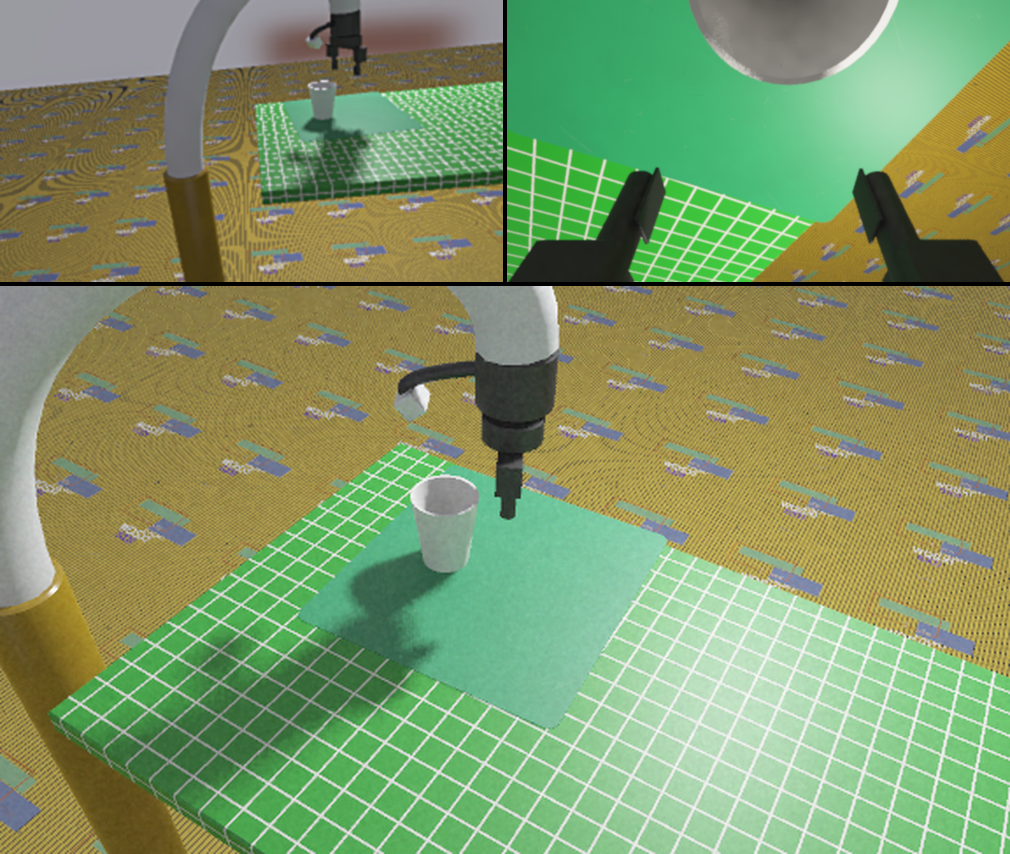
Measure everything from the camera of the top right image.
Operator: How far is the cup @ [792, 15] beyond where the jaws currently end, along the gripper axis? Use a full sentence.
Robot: To be level with the cup @ [792, 15], the gripper must still advance 0.079 m.
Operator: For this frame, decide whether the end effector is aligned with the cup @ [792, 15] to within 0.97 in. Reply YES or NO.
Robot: NO
